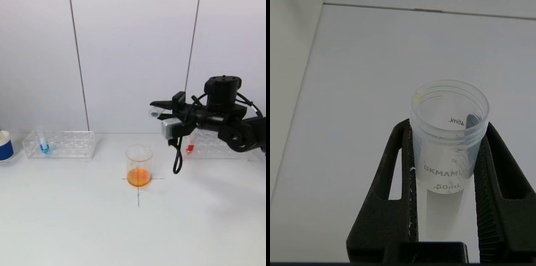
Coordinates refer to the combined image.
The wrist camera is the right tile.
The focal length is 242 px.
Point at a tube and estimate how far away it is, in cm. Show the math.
Location: (448, 111)
Edges: (440, 194), (453, 80)
Size in pixels = √((453 - 440)² + (194 - 80)²) = 115 px
Physical size ≈ 7.5 cm
Depth = focal length × physical size / size in pixels = 242 × 7.5 / 115 = 15.8 cm
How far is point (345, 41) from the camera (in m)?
0.372
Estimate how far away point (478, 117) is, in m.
0.152
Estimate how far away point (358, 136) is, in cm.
33.4
